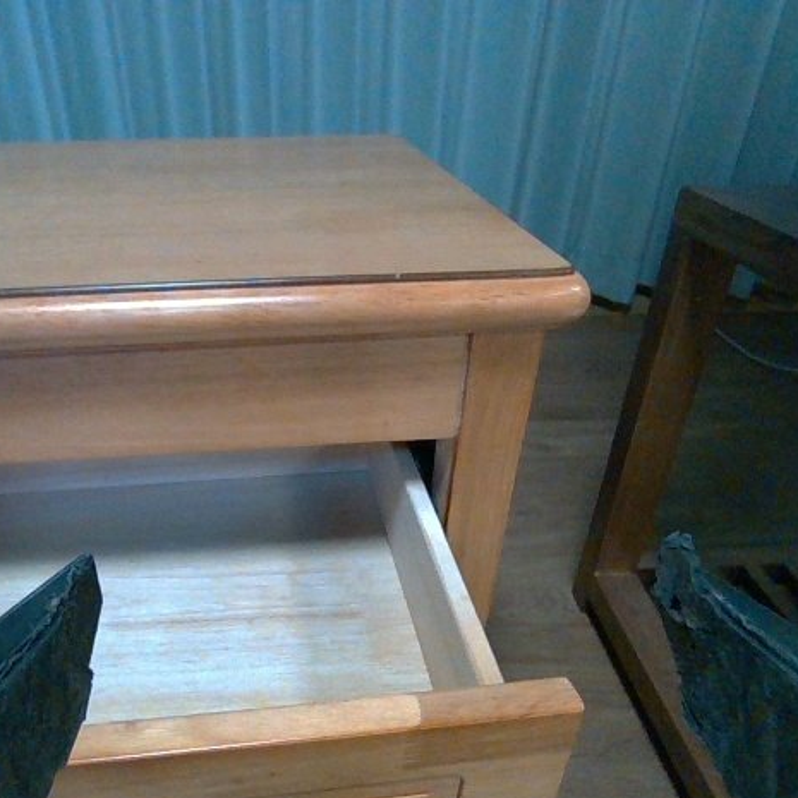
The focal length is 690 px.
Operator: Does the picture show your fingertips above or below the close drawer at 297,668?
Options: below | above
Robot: above
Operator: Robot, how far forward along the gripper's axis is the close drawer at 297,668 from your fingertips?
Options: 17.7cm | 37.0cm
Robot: 17.7cm
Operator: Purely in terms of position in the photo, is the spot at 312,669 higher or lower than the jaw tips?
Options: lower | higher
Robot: lower
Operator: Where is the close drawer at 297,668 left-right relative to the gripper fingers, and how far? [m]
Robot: 0.016m left.
